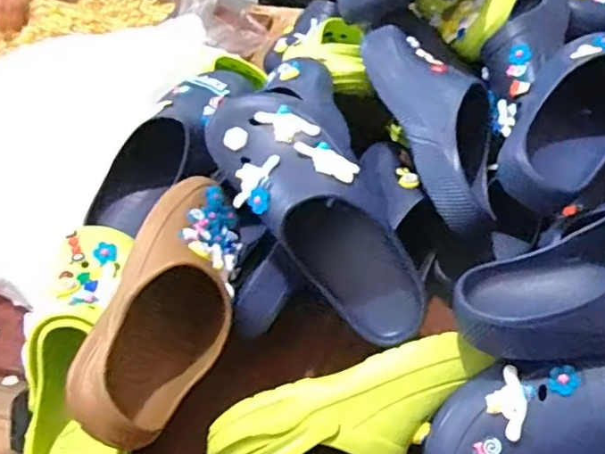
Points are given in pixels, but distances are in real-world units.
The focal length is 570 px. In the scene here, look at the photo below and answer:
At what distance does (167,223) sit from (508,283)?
0.33 metres

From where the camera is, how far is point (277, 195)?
0.56m

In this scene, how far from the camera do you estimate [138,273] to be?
1.732 feet

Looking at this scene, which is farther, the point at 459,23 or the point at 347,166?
the point at 459,23

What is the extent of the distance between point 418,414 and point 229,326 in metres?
0.20

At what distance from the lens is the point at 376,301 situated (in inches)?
24.71

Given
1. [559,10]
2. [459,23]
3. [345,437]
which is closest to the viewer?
[345,437]

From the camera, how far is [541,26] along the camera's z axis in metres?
0.69

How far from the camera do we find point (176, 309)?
0.59m

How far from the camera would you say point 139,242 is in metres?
0.58

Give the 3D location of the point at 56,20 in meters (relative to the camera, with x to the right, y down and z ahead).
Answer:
(-0.430, -0.363, 1.112)

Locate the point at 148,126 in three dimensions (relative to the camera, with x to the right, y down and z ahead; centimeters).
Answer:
(-17.9, -11.7, 71.8)

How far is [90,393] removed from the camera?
1.518 feet

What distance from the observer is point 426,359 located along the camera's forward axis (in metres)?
0.51

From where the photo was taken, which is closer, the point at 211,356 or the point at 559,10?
the point at 211,356

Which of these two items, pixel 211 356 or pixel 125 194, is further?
pixel 125 194

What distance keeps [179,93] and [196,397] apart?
1.278 ft

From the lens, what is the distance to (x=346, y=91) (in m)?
0.77

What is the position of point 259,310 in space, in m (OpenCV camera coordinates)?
(-0.041, 0.085, 0.571)

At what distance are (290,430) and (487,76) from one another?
50.5cm

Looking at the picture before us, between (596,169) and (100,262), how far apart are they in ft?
1.66

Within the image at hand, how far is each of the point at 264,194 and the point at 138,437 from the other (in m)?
0.24

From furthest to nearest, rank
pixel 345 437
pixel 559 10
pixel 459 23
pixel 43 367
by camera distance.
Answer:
pixel 459 23
pixel 559 10
pixel 43 367
pixel 345 437
